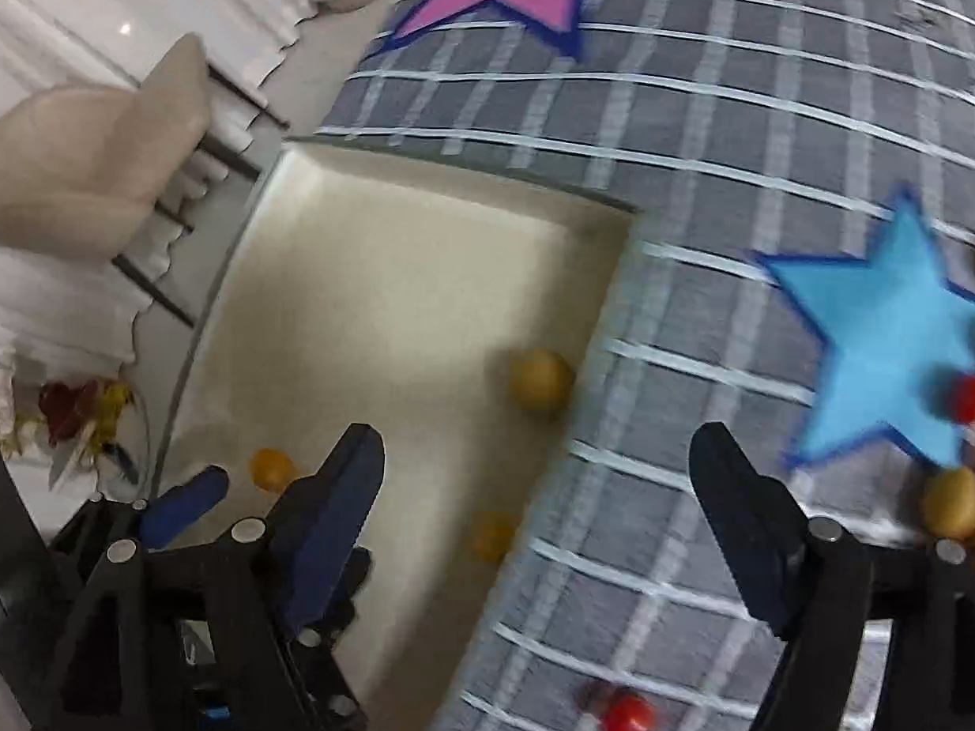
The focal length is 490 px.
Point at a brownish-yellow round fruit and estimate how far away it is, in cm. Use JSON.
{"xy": [540, 384], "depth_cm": 17.0}
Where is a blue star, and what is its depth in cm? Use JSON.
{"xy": [900, 330], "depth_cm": 15.5}
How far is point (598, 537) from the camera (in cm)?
16.9
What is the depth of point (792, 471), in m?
0.155
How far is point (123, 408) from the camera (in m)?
1.038
